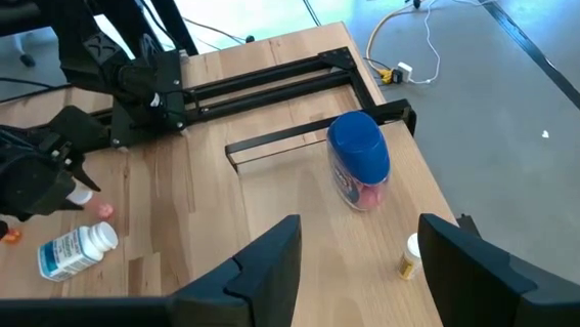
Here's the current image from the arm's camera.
Operator: Someone ordered these by distance from the lens, farthest first: the blue-lidded jar seen at (358,151), then the white-capped bottle seen at (72,252). Is that wrong or correct?
Robot: wrong
Operator: In standard image coordinates, is the x value of the white-capped bottle seen at (72,252) greater than half the image width?
Robot: no
Operator: In which direction, right or left, would the white-capped bottle seen at (72,252) travel across the frame if it were taken away from the middle?
Robot: left
Operator: If the only one of the white-capped bottle seen at (72,252) and the blue-lidded jar seen at (358,151) left unmoved is the one nearest the lens, is the blue-lidded jar seen at (358,151) left unmoved?
Robot: yes
